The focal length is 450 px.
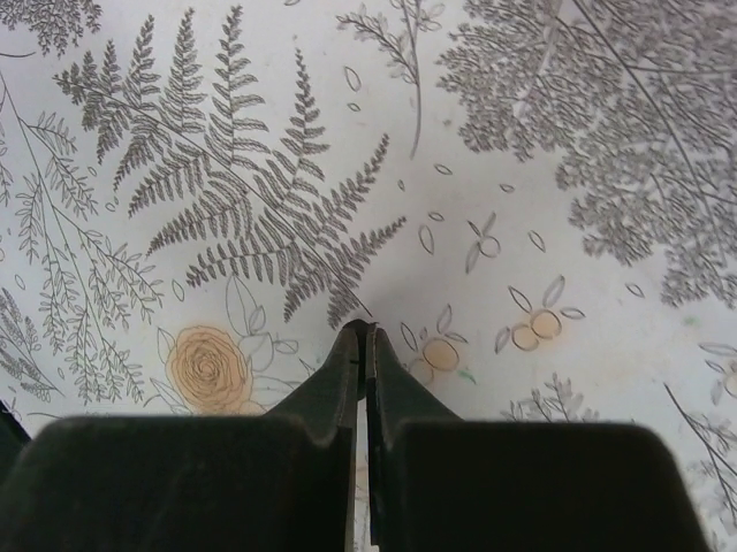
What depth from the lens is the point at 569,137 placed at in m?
0.14

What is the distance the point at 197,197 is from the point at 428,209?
0.299 feet

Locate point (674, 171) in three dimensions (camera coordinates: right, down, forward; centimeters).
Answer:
(8.9, -3.2, 13.0)

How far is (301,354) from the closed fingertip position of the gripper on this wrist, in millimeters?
38

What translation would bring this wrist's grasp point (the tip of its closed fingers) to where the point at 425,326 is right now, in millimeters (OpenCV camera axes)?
(21, -3, 10)

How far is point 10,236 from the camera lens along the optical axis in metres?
0.21

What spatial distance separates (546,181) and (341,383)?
92mm

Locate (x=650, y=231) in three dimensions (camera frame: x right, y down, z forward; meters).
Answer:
(0.084, -0.015, 0.135)

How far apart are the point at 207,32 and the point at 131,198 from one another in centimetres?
7.2

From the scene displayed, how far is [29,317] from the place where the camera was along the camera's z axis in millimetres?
215

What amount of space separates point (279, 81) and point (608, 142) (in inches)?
4.34

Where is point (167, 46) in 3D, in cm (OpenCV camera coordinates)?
(-7.6, -8.9, 16.9)

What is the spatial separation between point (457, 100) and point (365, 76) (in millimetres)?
32

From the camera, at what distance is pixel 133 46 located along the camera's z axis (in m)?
0.17

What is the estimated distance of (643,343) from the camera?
141 mm

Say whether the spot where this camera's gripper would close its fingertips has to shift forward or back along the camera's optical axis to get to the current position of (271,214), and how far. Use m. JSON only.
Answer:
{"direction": "forward", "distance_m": 0.020}

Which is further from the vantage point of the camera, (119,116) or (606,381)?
(119,116)

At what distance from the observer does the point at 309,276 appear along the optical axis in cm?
16.9

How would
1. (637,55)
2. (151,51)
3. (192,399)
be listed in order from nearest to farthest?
(637,55) → (151,51) → (192,399)

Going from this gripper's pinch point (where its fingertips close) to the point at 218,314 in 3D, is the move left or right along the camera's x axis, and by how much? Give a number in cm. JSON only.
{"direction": "left", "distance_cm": 6.0}

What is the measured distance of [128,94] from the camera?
178 mm

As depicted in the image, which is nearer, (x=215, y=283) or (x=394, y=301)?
(x=394, y=301)

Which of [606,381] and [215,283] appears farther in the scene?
[215,283]

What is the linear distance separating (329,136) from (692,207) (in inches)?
4.53

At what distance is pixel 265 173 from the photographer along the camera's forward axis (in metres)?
0.17

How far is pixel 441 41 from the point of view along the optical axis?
0.14 metres

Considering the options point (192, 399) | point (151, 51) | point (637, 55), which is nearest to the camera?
point (637, 55)
